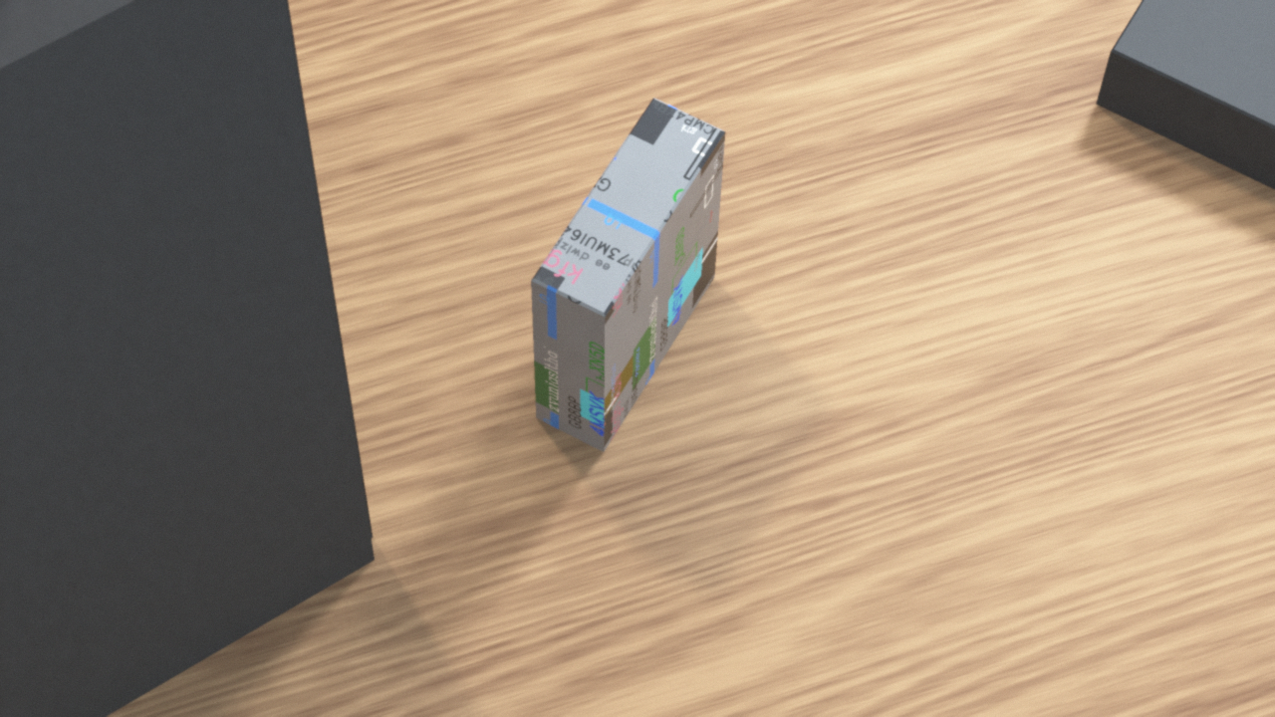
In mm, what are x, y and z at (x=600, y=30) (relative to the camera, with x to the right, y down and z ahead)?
(-13, -112, 980)

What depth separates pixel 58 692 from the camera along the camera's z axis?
827 mm

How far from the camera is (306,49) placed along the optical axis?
0.97 m

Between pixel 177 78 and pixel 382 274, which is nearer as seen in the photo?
pixel 177 78

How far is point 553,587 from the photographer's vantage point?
881mm

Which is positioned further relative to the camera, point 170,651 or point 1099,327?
point 1099,327

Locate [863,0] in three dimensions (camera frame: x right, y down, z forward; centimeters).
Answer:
(7.7, -12.3, 98.7)

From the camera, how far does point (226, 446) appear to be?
0.77m

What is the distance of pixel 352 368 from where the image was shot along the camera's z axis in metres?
0.92

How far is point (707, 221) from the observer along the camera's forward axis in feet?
2.92

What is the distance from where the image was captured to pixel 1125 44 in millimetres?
940

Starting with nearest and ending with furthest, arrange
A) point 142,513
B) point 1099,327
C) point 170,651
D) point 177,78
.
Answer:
point 177,78, point 142,513, point 170,651, point 1099,327

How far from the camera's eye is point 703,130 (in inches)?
33.70

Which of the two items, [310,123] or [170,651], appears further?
[310,123]

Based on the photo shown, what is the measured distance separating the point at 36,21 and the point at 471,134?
1.221ft

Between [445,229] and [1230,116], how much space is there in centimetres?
25.7

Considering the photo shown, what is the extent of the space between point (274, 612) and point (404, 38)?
216 millimetres

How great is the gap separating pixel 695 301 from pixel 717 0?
12.2 cm

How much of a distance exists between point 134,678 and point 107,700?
0.035ft

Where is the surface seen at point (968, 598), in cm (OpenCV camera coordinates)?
(10.1, 7.4, 88.1)

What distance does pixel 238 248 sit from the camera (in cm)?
69.6

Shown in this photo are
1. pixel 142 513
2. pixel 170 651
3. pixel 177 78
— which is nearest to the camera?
pixel 177 78

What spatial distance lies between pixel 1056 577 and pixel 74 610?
0.30m
